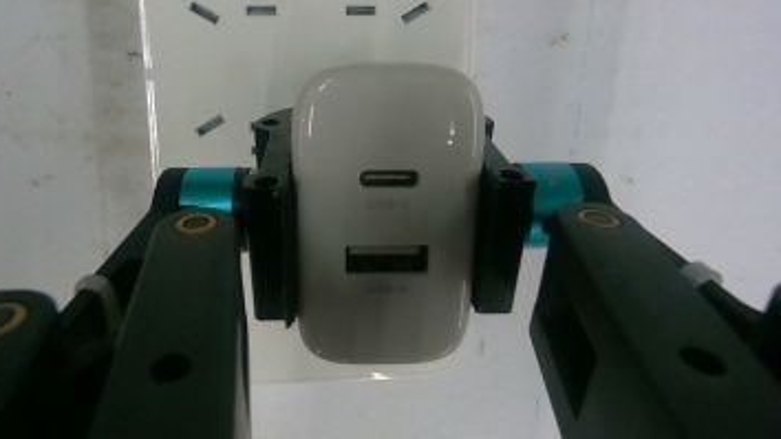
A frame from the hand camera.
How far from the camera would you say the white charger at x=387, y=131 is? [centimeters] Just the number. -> 7.2
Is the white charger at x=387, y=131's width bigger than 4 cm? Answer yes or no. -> No
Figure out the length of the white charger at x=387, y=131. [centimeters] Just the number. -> 4.9
